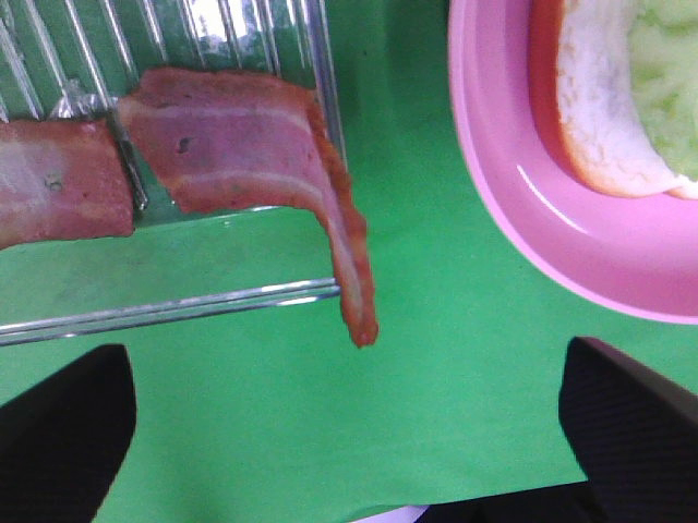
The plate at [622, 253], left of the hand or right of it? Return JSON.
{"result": "right"}
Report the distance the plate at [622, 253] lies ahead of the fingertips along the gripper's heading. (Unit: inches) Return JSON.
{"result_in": 3.1}
